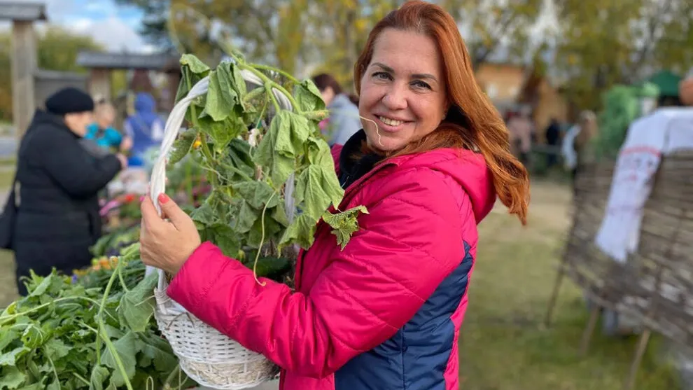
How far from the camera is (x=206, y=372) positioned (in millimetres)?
1307

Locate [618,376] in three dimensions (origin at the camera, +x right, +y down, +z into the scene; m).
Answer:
(2.02, 1.34, 4.23)

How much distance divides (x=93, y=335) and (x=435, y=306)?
37.2 inches

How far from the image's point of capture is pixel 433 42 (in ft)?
4.47

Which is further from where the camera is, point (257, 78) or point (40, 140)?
point (40, 140)

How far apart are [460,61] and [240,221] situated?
665 millimetres

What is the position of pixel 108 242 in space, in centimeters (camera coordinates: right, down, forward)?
(-146, 29, 350)

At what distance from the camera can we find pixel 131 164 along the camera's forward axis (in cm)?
632

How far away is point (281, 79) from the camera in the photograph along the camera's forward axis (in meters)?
1.64

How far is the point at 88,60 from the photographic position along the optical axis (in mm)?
10008

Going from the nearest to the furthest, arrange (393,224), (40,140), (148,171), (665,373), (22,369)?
(393,224)
(22,369)
(40,140)
(665,373)
(148,171)

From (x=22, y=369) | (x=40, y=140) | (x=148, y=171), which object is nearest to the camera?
(x=22, y=369)

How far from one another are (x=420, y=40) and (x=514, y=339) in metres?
4.02

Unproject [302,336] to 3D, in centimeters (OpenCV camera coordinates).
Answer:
(-9, 29, 119)

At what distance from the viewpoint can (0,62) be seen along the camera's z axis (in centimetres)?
3816

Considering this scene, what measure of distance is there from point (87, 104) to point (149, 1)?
25389 millimetres

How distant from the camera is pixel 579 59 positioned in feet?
56.9

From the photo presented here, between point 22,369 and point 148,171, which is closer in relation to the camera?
point 22,369

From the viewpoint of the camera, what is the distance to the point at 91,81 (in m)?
10.3

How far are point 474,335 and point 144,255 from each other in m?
4.11

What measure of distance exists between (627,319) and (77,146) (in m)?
4.42

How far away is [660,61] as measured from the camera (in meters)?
16.9

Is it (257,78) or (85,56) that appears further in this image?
(85,56)
